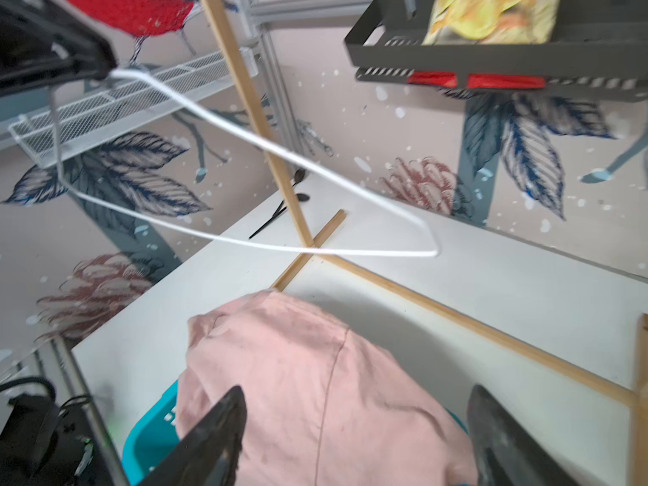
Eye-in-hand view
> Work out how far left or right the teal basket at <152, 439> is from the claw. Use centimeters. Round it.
Left by 26 cm.
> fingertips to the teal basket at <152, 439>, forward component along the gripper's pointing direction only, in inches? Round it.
6 in.
